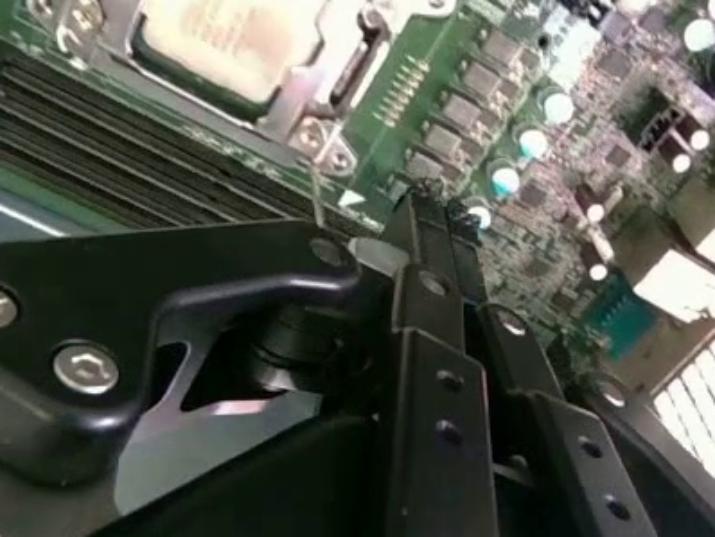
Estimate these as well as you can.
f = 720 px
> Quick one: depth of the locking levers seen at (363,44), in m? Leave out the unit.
0.199
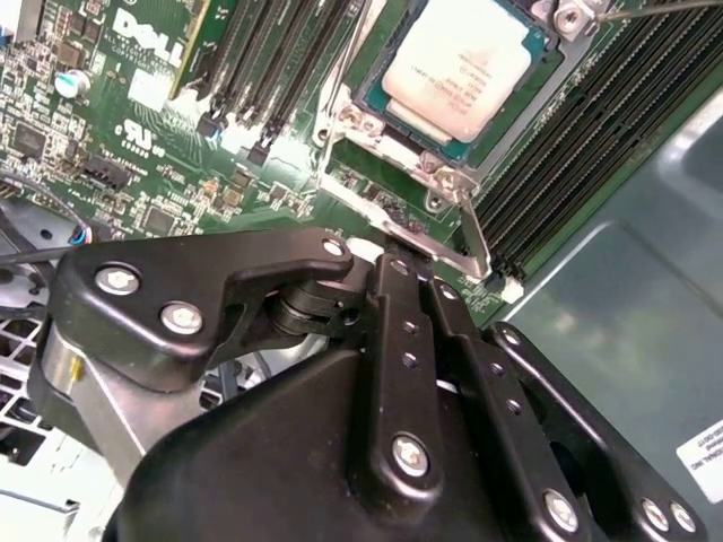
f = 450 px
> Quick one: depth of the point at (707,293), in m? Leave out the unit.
0.140
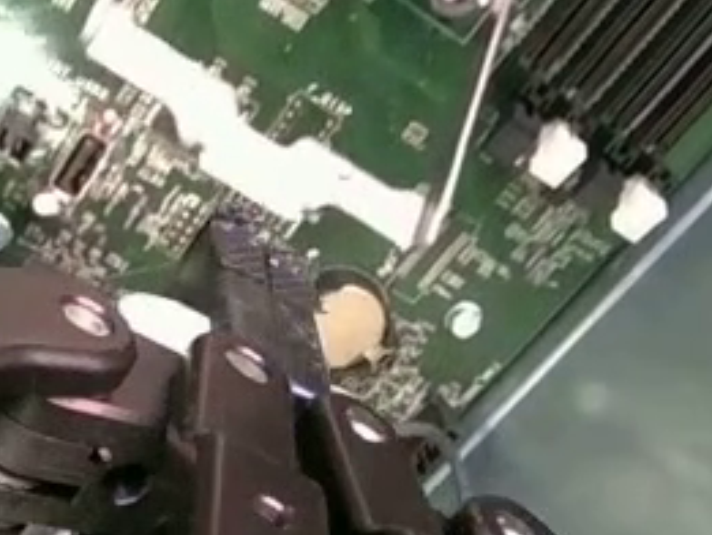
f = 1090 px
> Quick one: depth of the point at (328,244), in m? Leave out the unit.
0.227
